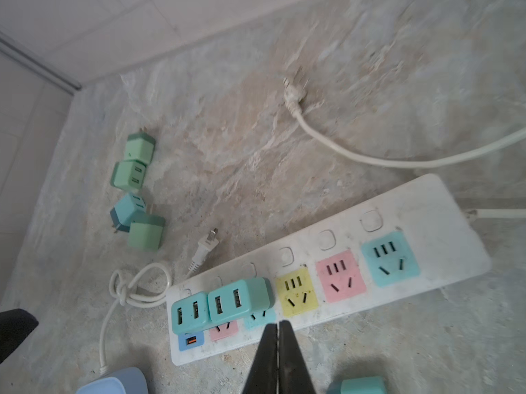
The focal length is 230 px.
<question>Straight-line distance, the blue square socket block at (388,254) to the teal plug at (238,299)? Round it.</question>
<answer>Around 13 centimetres.</answer>
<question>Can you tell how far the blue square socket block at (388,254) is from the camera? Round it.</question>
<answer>Its depth is about 19 centimetres.</answer>
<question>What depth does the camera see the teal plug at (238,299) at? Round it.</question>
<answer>Somewhere near 19 centimetres.</answer>
